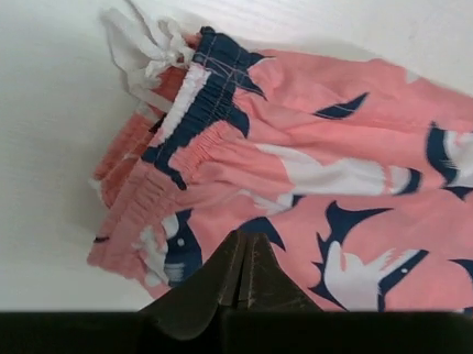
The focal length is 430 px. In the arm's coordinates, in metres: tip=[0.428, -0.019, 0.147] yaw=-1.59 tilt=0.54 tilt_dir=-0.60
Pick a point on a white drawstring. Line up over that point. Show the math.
White drawstring: pixel (145, 46)
Spot straight below the gripper: (202, 159)
Offset right in the image ≈ -0.020 m
Offset up in the image ≈ 0.051 m
Image right, in the arm's axes = (cos(yaw), sin(yaw)) = (cos(-1.59), sin(-1.59)) = (-0.019, -1.000)
Image up, in the arm's axes = (-sin(yaw), cos(yaw)) = (1.000, -0.019)
Move = offset right × image right + offset up × image up = -0.020 × (-0.019, -1.000) + 0.051 × (1.000, -0.019) = (0.051, 0.019) m
New position = tip + move = (0.428, -0.019) + (0.051, 0.019) = (0.479, 0.000) m
Length of the move = √(0.051² + 0.019²) = 0.054 m
Already lined up (within 0.02 m)? 0.054 ≥ 0.02, so no
